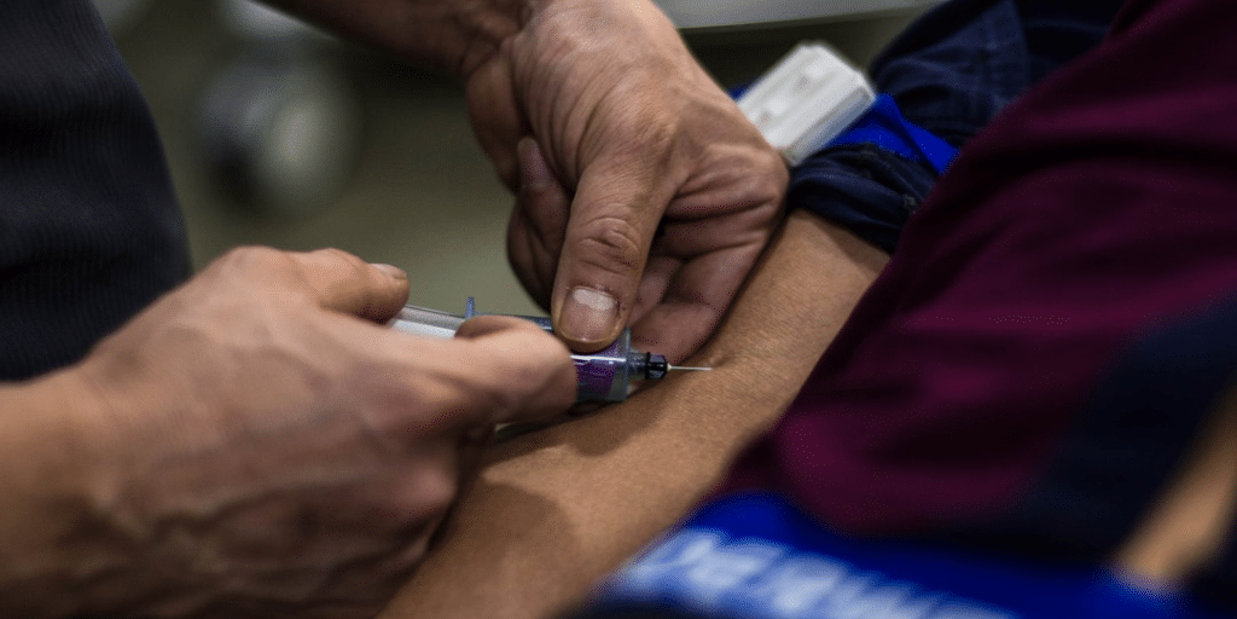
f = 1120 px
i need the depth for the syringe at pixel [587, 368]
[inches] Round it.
14in
